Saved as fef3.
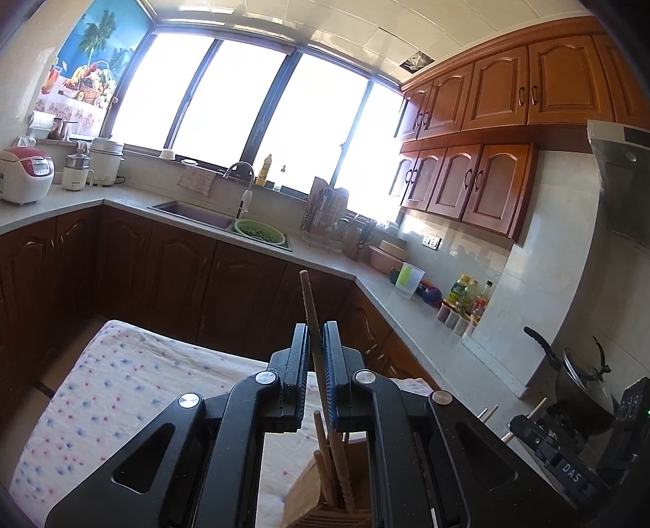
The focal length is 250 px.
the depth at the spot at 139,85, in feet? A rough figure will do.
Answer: 4 feet
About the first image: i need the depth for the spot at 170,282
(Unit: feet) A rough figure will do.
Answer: 4 feet
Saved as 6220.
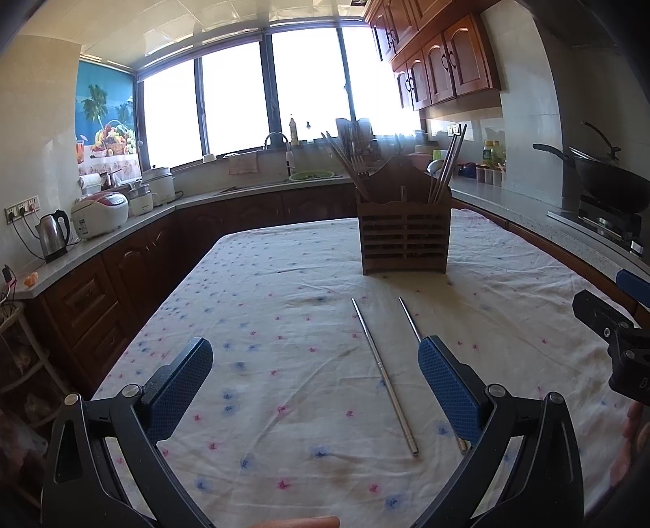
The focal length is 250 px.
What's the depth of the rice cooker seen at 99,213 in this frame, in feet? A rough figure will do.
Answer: 3 feet
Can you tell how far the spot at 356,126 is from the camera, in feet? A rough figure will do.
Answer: 5 feet
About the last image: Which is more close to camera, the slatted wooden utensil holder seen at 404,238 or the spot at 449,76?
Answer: The slatted wooden utensil holder seen at 404,238
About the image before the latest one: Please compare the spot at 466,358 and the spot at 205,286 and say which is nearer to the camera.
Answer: The spot at 466,358
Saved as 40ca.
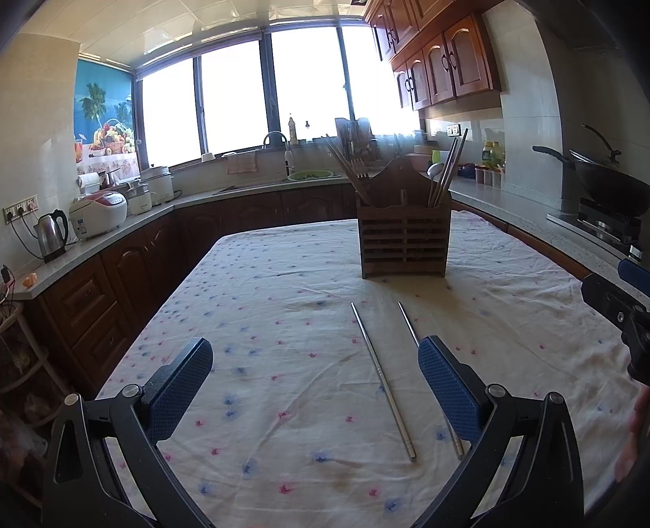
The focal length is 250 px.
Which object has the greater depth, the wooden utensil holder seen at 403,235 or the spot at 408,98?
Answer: The spot at 408,98
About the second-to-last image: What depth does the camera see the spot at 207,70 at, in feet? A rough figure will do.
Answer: 5 feet
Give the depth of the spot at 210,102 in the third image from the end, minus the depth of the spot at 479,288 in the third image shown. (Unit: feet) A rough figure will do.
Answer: 4 feet
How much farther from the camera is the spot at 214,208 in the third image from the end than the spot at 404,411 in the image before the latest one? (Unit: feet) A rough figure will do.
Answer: 5 feet
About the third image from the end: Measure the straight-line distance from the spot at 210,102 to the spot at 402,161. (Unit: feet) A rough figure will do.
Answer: 5 feet
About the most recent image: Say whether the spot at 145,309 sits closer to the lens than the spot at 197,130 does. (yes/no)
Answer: Yes
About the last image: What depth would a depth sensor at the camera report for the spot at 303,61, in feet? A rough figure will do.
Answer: 5 feet
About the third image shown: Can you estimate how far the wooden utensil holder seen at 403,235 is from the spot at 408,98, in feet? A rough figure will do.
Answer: 6 feet
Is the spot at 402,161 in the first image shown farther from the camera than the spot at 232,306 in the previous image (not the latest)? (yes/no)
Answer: Yes
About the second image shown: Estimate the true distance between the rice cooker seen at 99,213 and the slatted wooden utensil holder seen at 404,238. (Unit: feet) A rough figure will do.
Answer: 4 feet
